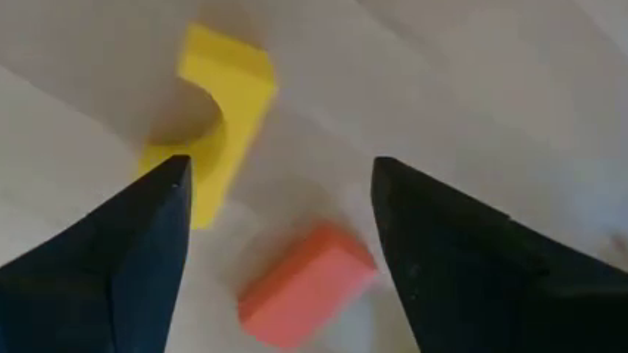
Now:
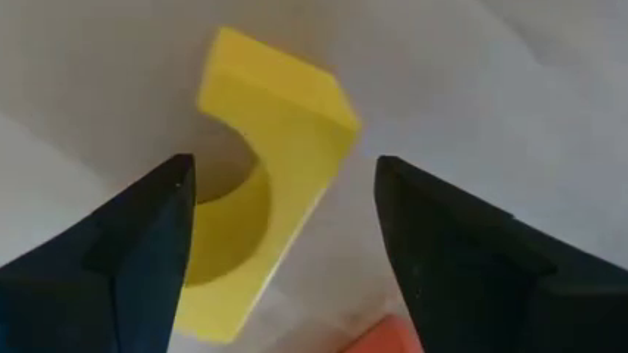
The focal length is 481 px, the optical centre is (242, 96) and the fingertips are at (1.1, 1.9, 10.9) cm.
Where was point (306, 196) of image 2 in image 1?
[249, 135]
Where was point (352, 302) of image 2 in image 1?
[293, 211]
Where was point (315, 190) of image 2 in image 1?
[255, 130]
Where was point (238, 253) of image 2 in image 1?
[209, 169]
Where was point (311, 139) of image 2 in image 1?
[255, 96]
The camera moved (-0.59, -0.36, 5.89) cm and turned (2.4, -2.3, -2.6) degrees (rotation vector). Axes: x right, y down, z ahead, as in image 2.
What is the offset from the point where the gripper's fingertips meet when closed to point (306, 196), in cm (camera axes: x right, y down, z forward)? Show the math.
In image 1: (249, 135)
Lens distortion: small
Corrected for the turn = (249, 135) rotated by (-2.4, 2.3, 2.6) degrees = (266, 156)
Disparity in x = 266 − 306 = -40 px
Pixels from centre = 266 − 242 = 24 px
Depth = (focal length × move right − pixels from centre × move ahead) / disparity = (481 × (-0.59) − 24 × 5.89) / (-40) = (-283.79 − 141.36) / (-40) = -425.15 / (-40) = 10.6 cm
Right of the camera = (x − centre x) × depth / focal length = (306 − 242) × 10.6 / 481 = 1.4 cm
Down from the camera = (y − centre y) × depth / focal length = (196 − 96) × 10.6 / 481 = 2.2 cm
Offset = (right, down, depth) − fingertips = (1.4, 2.2, 10.6) − (1.1, 1.9, 10.9) = (0.3, 0.3, -0.3) cm
Between the fingers? yes
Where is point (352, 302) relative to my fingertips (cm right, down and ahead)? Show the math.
In image 1: (293, 211)
Lens distortion: small
Corrected for the turn = (293, 211) rotated by (-2.4, 2.3, 2.6) degrees = (307, 236)
Disparity in y = 236 − 302 = -66 px
Pixels from centre = 236 − 96 = 140 px
Depth = (focal length × move down − pixels from centre × move ahead) / disparity = (481 × (-0.36) − 140 × 5.89) / (-66) = (-173.16 − 824.6) / (-66) = -997.76 / (-66) = 15.1 cm
Right of the camera = (x − centre x) × depth / focal length = (352 − 242) × 15.1 / 481 = 3.5 cm
Down from the camera = (y − centre y) × depth / focal length = (302 − 96) × 15.1 / 481 = 6.5 cm
Offset = (right, down, depth) − fingertips = (3.5, 6.5, 15.1) − (1.1, 1.9, 10.9) = (2.4, 4.6, 4.2) cm
Between the fingers? no
